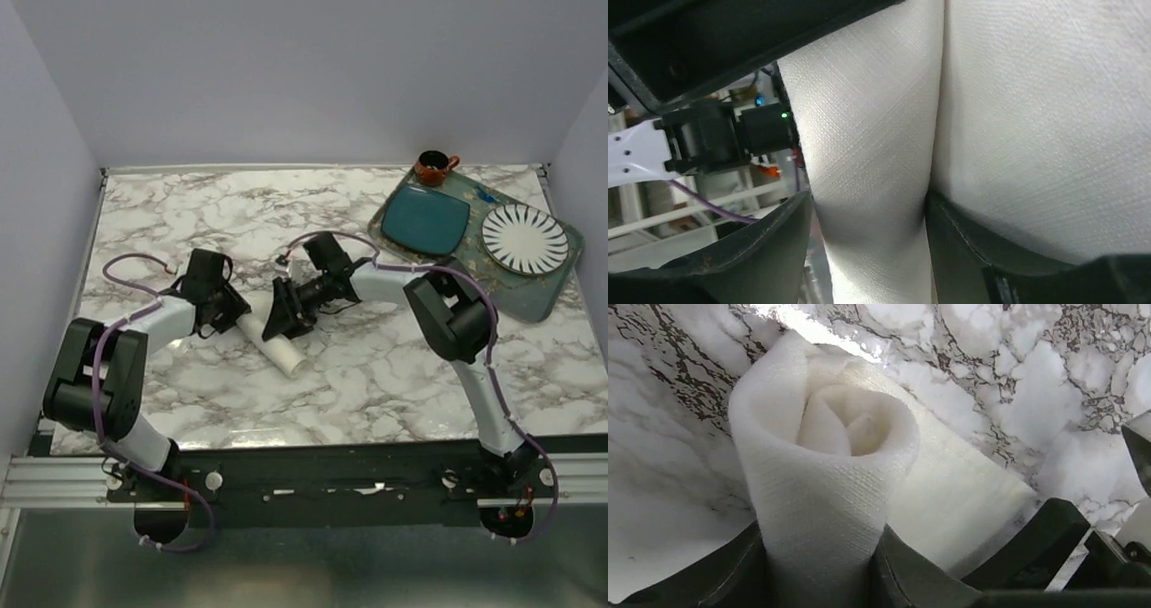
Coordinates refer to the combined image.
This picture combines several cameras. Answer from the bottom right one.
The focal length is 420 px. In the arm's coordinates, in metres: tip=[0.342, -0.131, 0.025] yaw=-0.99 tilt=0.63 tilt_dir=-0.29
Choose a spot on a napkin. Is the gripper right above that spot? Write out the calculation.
Napkin: pixel (821, 472)
Spot straight below the gripper: (808, 505)
Error right in the image: about -0.017 m, ignoring height (the point only appears right of the landing spot because of the viewpoint)
Error up in the image: about 0.041 m
Image right, in the arm's axes = (cos(yaw), sin(yaw)) = (cos(-0.99), sin(-0.99)) = (0.549, -0.836)
Image up, in the arm's axes = (-sin(yaw), cos(yaw)) = (0.836, 0.549)
Move = error right * image right + error up * image up = -0.017 * (0.549, -0.836) + 0.041 * (0.836, 0.549) = (0.025, 0.037) m
New position = tip + move = (0.342, -0.131) + (0.025, 0.037) = (0.367, -0.094) m
Length of the move = sqrt(0.025^2 + 0.037^2) = 0.045 m
Lined up (within 0.02 m)? 0.045 >= 0.02, so no
